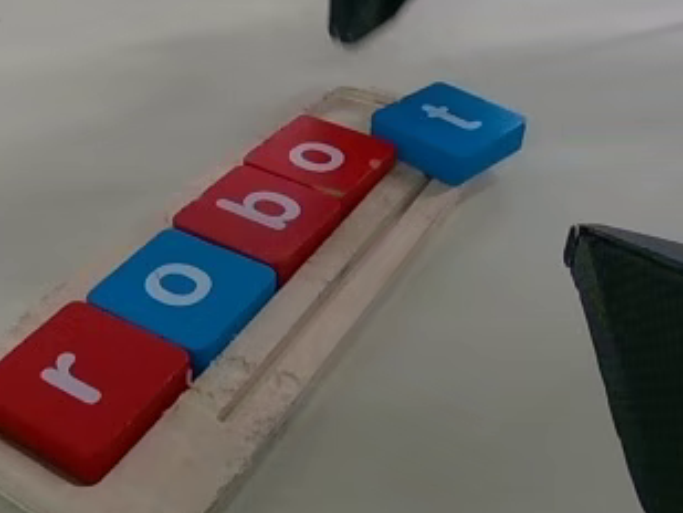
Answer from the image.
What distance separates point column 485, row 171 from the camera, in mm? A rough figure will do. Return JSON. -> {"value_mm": 245}
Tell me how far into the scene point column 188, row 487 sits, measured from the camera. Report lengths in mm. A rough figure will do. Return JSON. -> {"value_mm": 142}
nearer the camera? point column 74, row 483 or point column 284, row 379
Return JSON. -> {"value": "point column 74, row 483"}
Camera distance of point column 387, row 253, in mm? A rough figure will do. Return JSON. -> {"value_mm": 203}
